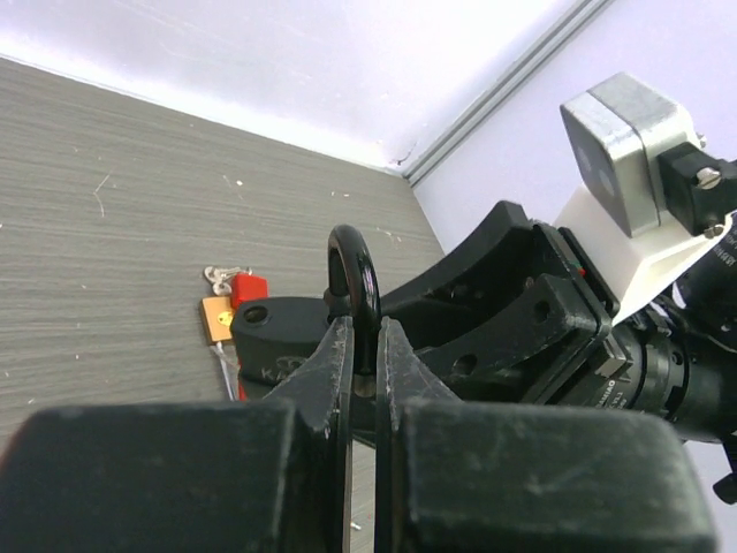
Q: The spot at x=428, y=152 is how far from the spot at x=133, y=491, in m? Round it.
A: 0.90m
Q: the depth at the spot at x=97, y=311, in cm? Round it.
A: 37cm
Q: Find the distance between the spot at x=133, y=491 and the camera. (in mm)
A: 31mm
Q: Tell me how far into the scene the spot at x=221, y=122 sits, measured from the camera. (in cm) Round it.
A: 62cm
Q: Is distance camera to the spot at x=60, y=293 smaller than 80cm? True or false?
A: true
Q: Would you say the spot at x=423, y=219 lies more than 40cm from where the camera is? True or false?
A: true
